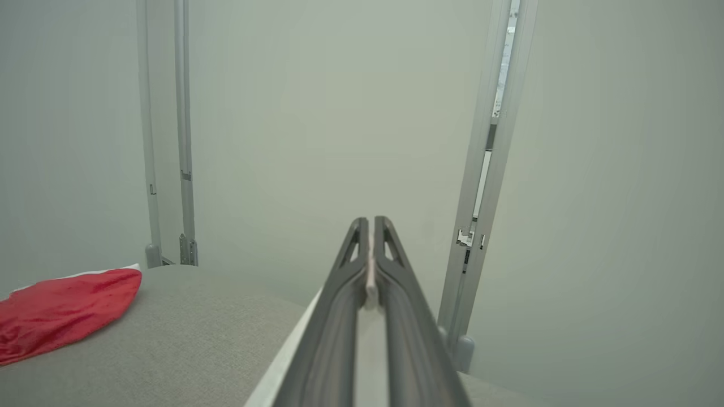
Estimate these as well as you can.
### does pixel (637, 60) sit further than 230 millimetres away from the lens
yes

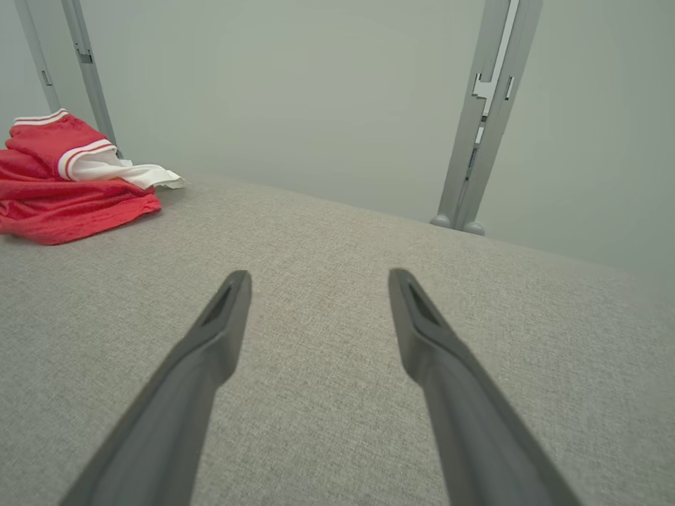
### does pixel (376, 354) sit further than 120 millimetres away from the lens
yes

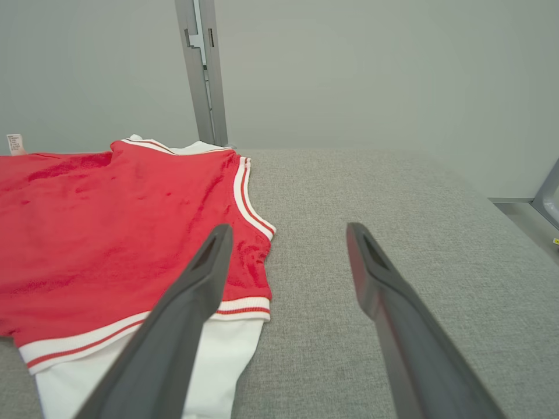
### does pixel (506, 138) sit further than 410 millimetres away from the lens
yes

